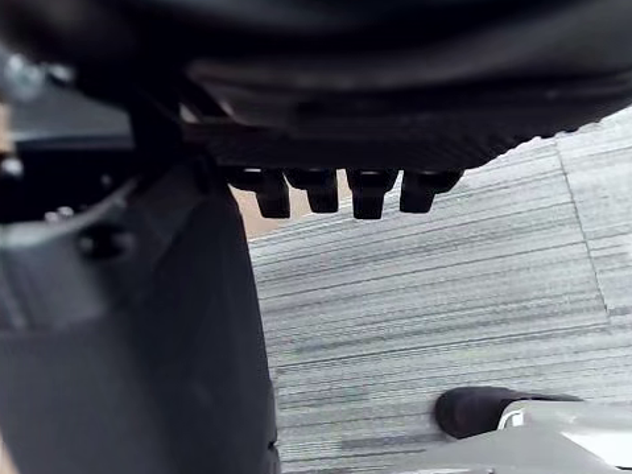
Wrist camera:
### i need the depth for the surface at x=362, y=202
About 141 mm.

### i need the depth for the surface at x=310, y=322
About 634 mm.

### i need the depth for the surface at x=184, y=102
About 59 mm.

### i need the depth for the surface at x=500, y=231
About 572 mm.

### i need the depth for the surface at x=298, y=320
About 644 mm.

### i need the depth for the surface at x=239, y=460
About 69 mm.

